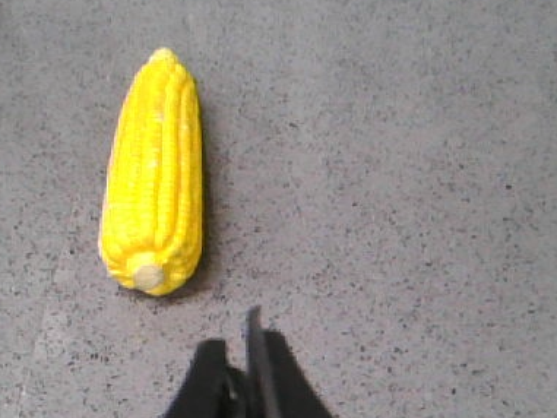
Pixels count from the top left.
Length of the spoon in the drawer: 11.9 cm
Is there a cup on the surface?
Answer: No, there is no cup in view.
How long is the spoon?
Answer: The spoon is 11.9 cm long.
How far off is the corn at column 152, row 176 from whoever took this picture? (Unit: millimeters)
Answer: 341 millimeters.
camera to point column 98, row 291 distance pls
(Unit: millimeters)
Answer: 355 millimeters.
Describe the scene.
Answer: A yellow ear of corn without its husk lies on a grey, speckled surface, toward the upper left. The dark, blurry tips of a gripper show at the bottom edge. The rest of the surface is empty.
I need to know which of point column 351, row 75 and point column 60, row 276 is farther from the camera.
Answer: Point column 351, row 75.
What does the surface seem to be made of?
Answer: Speckled grey stone or a stone-like material
